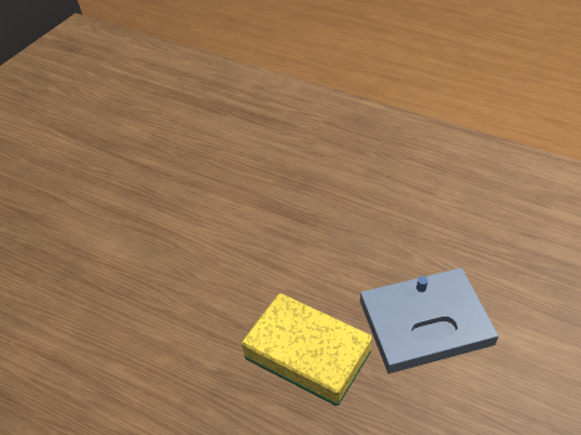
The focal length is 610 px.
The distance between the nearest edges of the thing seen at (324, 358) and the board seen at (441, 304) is 0.008 m.
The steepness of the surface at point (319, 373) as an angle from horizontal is 1°.
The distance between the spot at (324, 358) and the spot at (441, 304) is 0.129 m.
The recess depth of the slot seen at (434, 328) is 0.008 m.
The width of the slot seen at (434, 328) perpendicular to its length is 0.022 m.
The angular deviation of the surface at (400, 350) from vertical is 90°.
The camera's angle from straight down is 43°.
